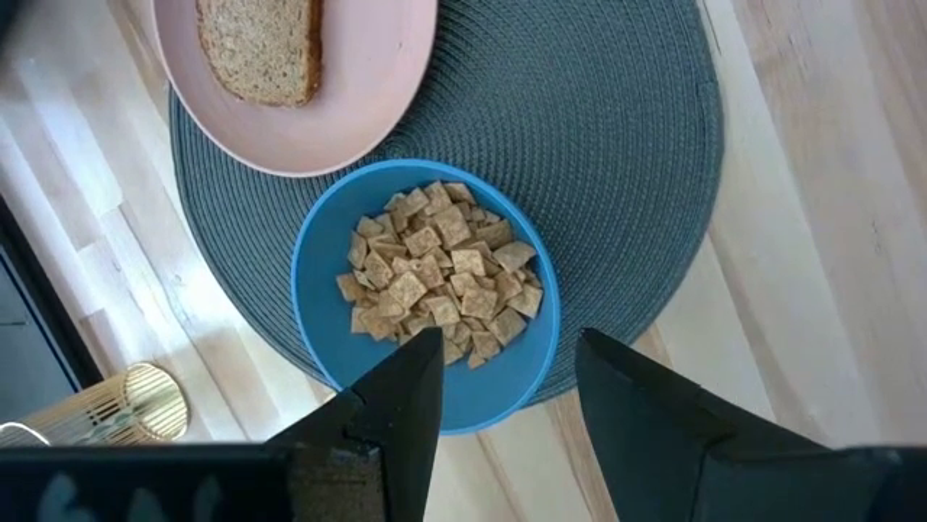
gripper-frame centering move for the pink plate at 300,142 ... Left: 12 cm and up: 3 cm
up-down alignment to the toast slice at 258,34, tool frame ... Up: 9 cm
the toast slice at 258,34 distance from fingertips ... 28 cm
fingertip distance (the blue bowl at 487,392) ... 17 cm
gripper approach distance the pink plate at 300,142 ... 22 cm
